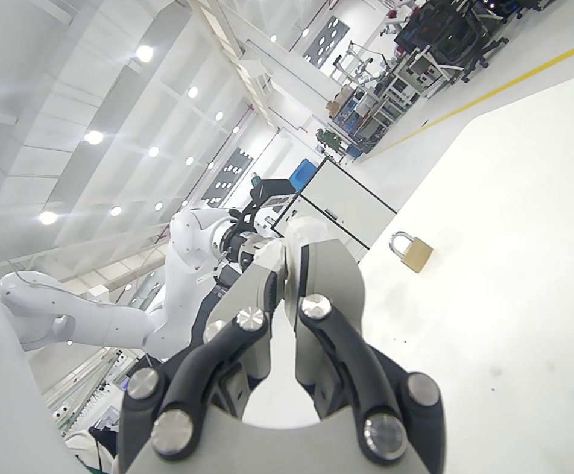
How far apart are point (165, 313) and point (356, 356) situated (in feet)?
2.306

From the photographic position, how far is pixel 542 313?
0.237m

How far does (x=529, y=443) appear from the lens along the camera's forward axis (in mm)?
190

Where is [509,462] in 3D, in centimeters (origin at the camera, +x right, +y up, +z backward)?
(15.3, -15.4, -19.3)

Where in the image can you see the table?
(542,234)

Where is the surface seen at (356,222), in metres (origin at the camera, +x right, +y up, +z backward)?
(0.563, 0.128, -2.379)

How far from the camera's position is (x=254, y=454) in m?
0.065

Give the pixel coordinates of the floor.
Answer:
(555, 38)

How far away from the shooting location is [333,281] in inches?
4.28

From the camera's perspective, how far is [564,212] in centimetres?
27.6

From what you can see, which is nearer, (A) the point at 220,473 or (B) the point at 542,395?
(A) the point at 220,473

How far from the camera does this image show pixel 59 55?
2694mm

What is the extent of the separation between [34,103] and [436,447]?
414.1cm

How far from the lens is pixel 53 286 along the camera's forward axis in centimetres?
54.7

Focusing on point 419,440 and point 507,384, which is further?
point 507,384

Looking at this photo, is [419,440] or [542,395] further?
[542,395]

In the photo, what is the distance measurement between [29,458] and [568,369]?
0.564 meters

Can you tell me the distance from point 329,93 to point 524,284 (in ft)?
21.790

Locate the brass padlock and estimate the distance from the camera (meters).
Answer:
(416, 253), 0.443 meters

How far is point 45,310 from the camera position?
51.8 cm
